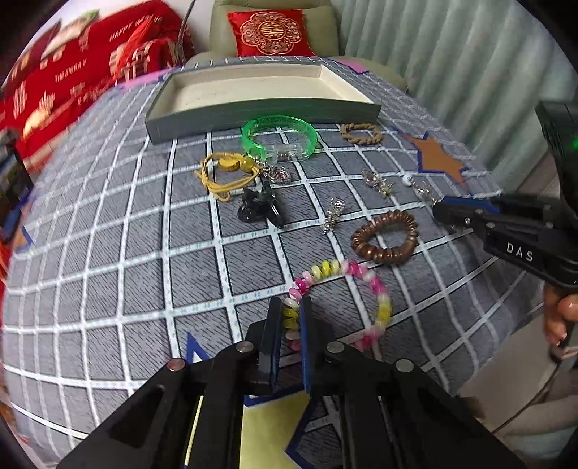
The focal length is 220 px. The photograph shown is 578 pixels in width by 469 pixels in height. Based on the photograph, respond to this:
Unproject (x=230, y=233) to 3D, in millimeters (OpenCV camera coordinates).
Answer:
(-43, -9, 153)

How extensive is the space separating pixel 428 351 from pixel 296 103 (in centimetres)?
26.5

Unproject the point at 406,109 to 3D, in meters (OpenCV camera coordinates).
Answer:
(0.233, -0.279, 0.344)

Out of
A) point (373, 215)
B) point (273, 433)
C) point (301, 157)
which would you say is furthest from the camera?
point (301, 157)

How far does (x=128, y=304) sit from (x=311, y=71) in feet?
1.531

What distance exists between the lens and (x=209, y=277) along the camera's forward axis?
0.441 ft

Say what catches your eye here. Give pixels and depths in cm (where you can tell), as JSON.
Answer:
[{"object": "green bangle", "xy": [278, 137]}, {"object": "braided tan bracelet", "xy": [361, 134]}, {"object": "yellow cord charm", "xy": [228, 171]}, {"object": "grey tray", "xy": [253, 115], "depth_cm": 21.1}, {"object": "copper coil hair tie", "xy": [385, 236]}]

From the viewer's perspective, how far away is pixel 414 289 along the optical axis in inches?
5.75

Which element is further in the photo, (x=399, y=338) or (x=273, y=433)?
(x=399, y=338)

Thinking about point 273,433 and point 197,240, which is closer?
point 273,433

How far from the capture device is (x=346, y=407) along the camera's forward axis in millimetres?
47

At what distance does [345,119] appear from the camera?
0.245 m

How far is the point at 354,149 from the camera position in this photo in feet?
0.734

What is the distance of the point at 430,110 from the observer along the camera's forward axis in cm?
70.2

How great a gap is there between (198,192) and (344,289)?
0.135 meters

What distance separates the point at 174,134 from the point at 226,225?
0.465 feet

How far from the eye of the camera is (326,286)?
0.140 m

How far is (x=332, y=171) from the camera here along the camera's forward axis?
197mm
